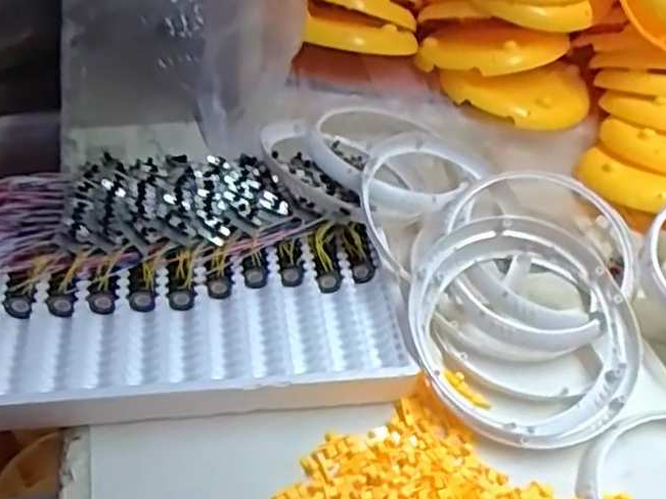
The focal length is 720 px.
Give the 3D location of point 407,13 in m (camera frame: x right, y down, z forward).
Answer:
(0.096, -0.303, 0.928)

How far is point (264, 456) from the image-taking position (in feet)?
1.886

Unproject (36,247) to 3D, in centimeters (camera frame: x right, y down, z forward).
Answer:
(-25.6, -0.1, 61.8)

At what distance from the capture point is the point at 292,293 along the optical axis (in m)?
0.661

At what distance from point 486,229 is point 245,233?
218mm

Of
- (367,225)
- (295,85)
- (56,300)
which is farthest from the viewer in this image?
(295,85)

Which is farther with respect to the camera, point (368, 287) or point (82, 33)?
point (82, 33)

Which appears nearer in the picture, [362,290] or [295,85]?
[362,290]

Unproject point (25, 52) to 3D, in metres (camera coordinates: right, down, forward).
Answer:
(-0.490, -0.313, 1.148)

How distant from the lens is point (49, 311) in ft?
1.974

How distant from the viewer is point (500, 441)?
56.9 centimetres

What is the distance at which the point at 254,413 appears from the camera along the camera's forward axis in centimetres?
57.3

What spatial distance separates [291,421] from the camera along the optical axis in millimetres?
577

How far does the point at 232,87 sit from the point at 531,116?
0.352 m

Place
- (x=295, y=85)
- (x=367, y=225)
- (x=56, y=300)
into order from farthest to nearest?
(x=295, y=85)
(x=367, y=225)
(x=56, y=300)

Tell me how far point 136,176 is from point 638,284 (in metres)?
0.476

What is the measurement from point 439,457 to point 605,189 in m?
0.383

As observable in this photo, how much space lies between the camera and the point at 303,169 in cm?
72.1

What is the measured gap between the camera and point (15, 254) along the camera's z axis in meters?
0.612

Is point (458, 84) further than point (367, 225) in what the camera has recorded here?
Yes

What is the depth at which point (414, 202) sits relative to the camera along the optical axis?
0.694 meters

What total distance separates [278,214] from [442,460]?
0.884 feet

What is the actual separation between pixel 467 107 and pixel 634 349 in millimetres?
379
